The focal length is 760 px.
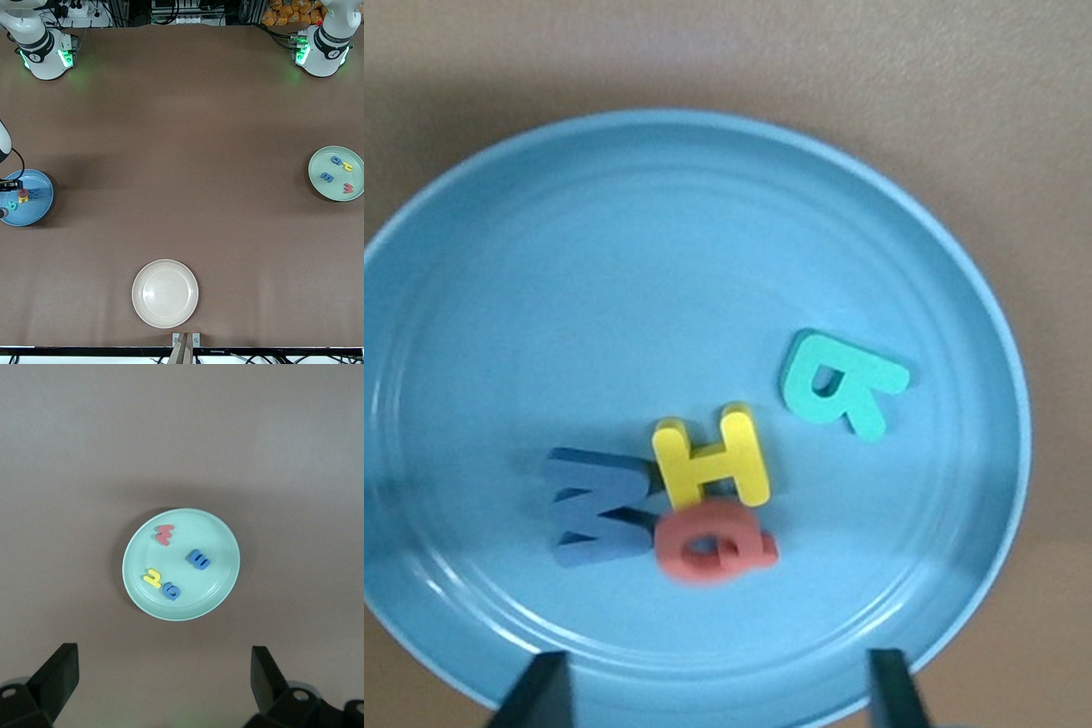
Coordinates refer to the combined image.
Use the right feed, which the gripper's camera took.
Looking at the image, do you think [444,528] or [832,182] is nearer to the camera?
[832,182]

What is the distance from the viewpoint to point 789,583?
241 mm

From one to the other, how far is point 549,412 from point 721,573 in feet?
0.233

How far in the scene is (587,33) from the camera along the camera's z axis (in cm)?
19.3

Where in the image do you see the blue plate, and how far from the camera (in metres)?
(435, 285), 0.201 metres

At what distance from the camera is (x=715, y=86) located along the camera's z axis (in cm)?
19.7

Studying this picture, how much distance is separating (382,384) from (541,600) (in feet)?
0.279

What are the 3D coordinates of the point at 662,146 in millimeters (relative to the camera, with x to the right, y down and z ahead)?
(-16, -53, 187)

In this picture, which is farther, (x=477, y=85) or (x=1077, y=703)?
(x=1077, y=703)

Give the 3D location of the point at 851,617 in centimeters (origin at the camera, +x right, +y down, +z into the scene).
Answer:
(4.1, 8.4, 24.2)

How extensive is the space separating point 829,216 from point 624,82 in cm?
6.3

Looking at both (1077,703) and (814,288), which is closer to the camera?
(814,288)

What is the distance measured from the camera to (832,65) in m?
0.195

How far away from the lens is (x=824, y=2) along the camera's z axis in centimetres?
19.0

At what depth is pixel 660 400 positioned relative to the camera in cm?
22.0

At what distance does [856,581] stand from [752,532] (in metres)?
0.041

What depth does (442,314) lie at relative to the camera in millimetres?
207

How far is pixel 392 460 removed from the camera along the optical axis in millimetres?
220
